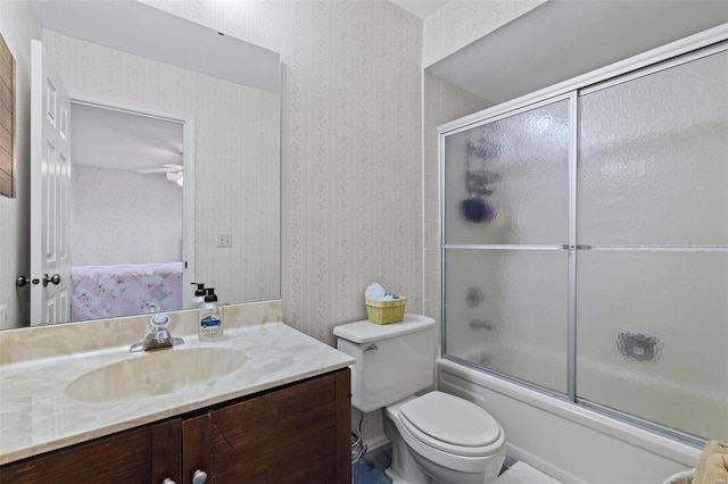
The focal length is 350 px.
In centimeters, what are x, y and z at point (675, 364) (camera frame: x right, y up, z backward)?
(122, -48, -136)

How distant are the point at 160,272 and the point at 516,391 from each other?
67.2 inches

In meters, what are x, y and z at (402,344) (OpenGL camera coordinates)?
(0.18, -0.49, -1.65)

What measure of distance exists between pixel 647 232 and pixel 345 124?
55.3 inches

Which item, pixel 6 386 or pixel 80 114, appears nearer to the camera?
pixel 6 386

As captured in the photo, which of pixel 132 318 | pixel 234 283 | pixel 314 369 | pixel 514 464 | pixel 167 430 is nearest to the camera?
pixel 167 430

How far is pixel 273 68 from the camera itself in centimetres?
150

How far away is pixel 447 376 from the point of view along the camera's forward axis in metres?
2.11

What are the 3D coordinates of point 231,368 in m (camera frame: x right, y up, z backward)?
(-0.43, -0.41, -1.12)

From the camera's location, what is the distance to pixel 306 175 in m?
1.62

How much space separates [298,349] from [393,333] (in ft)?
1.95

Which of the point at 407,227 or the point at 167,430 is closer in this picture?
the point at 167,430

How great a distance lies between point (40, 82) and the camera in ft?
3.43

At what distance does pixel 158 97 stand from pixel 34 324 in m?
0.83

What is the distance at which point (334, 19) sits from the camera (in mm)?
1718

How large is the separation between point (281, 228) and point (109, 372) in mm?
779

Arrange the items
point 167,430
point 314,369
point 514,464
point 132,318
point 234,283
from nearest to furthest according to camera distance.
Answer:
point 167,430
point 314,369
point 132,318
point 234,283
point 514,464

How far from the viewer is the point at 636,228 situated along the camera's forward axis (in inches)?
56.2

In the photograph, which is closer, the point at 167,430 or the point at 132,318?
the point at 167,430

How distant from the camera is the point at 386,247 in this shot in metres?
1.93

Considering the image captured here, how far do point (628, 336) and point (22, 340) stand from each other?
7.08 feet

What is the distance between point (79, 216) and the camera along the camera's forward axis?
1105 millimetres

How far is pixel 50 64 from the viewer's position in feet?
3.51
